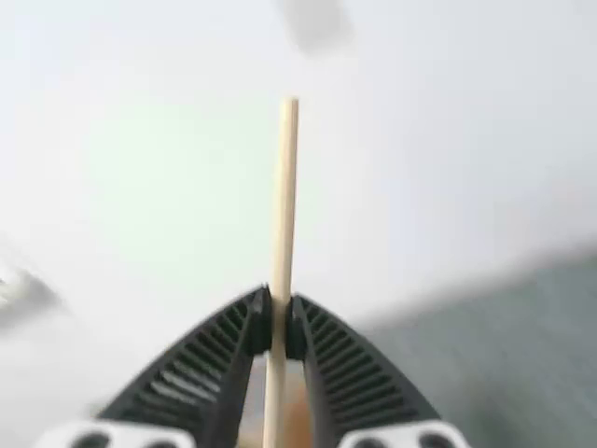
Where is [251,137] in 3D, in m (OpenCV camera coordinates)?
(-0.062, -0.095, 0.462)

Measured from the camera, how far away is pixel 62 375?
712 mm

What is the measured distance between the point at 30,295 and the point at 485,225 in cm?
63.6

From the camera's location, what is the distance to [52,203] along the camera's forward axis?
524 mm

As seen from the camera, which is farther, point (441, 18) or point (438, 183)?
point (438, 183)

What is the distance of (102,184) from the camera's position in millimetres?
506

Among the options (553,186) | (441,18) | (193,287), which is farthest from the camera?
(193,287)

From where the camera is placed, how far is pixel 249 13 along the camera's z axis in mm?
393

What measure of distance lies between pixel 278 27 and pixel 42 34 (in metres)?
0.235

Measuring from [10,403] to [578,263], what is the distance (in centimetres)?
94.9

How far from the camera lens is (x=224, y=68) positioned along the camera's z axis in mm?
422

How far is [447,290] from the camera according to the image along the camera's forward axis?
0.535 m

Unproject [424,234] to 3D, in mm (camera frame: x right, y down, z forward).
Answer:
(145, 13, 523)

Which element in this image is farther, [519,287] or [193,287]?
[193,287]

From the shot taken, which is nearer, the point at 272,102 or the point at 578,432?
the point at 578,432

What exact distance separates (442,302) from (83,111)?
47.0 cm

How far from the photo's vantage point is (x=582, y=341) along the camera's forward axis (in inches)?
15.77

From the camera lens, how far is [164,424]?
78 mm

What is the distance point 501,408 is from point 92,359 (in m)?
0.606

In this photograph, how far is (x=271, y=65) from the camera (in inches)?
16.49

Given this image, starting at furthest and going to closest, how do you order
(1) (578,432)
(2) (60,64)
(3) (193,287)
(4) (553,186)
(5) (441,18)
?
(3) (193,287) → (4) (553,186) → (2) (60,64) → (5) (441,18) → (1) (578,432)

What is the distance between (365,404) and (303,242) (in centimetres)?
45.8

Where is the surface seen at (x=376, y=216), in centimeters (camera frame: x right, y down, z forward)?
(8.4, -1.0, 51.2)
